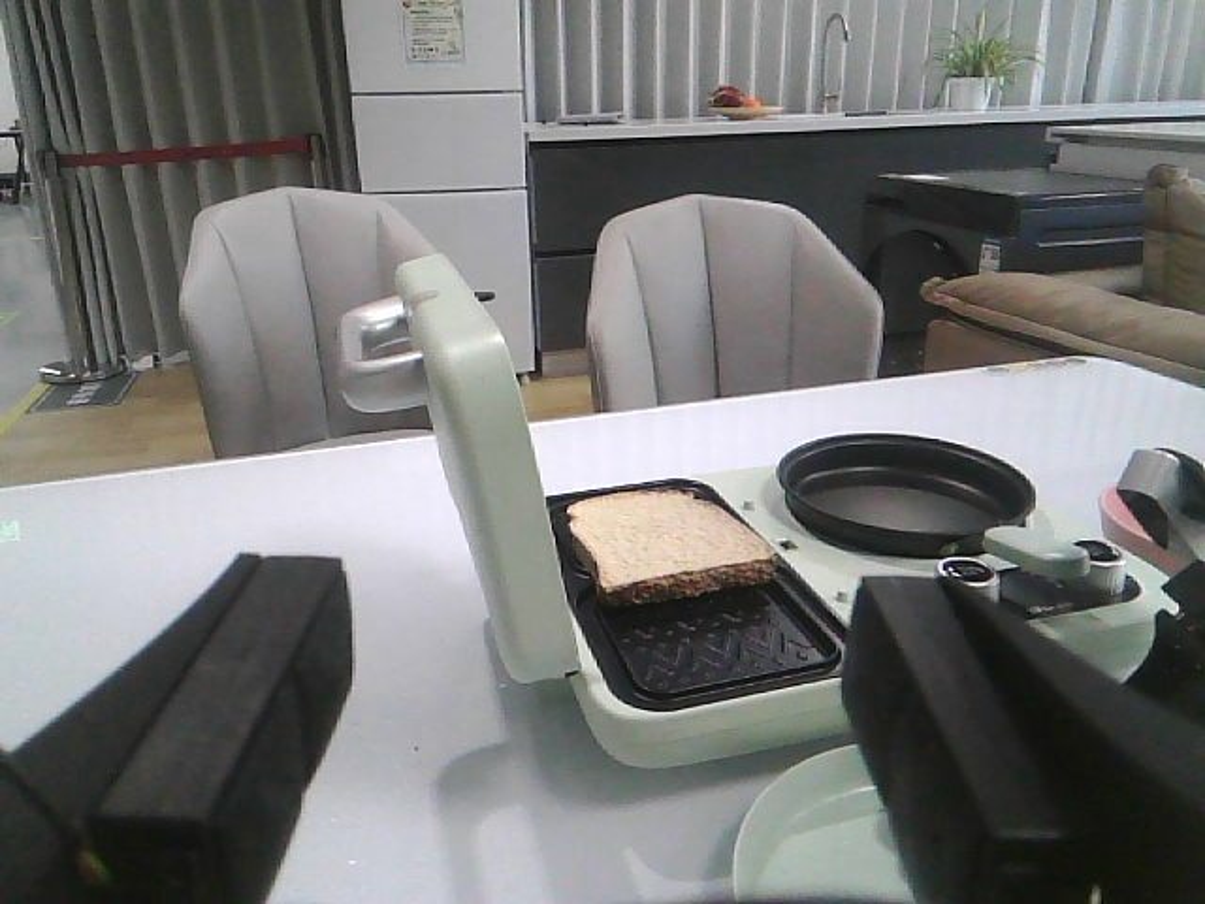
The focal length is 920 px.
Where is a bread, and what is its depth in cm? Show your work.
Pixel: (650, 545)
Edges: (578, 554), (754, 532)
Span in the image = √((754 − 578)² + (554 − 532)²) = 177 px
Physical span ≈ 10.8 cm
Depth = focal length × physical span ÷ span in the image = 920 × 10.8 ÷ 177 = 56.1 cm
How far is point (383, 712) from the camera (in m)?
0.528
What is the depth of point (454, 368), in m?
0.364
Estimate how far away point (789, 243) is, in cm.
149.5
